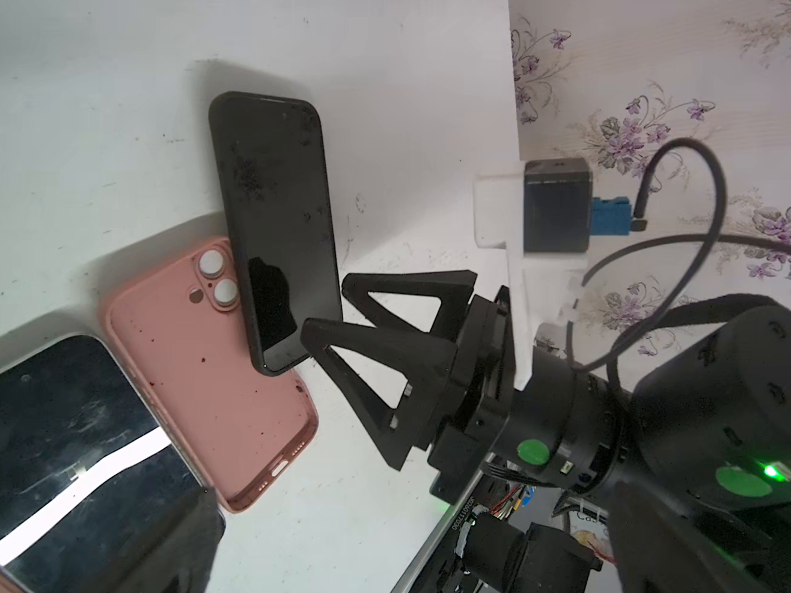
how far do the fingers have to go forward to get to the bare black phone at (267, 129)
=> 18.9 cm.
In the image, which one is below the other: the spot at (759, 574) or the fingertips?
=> The spot at (759, 574).
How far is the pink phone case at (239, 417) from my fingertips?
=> 19.4 cm.
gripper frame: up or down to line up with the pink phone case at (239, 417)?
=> Down.
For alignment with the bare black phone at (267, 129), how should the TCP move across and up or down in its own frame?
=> Left by 8.9 cm and up by 5.2 cm.
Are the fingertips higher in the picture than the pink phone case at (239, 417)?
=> No.
